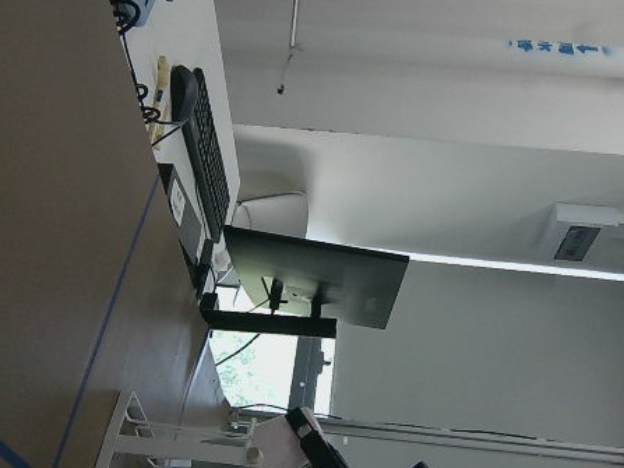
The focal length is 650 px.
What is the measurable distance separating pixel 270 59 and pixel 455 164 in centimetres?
84.6

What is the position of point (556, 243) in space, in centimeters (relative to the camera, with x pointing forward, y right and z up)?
(274.3, 103.2, -4.2)

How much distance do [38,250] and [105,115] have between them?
0.177 m

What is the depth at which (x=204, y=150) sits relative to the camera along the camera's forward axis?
4.509 feet

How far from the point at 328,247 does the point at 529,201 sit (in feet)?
5.902

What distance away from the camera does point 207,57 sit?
1.408 metres

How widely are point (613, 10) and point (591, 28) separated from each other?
0.355 ft

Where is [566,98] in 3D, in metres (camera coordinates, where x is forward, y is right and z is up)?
(2.497, 0.970, 0.516)

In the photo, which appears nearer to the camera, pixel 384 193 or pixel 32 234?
pixel 32 234

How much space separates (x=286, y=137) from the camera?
249.0 centimetres

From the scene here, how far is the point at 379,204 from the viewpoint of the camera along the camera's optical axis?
278.5 cm

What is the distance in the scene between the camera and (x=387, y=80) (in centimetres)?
256.0

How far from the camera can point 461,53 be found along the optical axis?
2.507 meters

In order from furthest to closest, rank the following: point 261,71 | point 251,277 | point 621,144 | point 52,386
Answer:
1. point 261,71
2. point 621,144
3. point 251,277
4. point 52,386

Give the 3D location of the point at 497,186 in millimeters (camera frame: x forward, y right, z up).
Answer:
(2599, 741, 189)

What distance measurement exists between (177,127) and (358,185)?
1.515m

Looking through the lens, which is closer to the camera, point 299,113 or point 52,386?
point 52,386

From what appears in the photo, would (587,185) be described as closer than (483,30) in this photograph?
Yes

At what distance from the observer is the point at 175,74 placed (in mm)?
1176

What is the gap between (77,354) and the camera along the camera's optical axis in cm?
63.2

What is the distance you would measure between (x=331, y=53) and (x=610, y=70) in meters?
1.058

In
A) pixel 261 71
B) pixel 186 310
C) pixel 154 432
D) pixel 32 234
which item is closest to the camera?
pixel 32 234

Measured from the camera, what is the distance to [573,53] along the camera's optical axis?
2452 millimetres
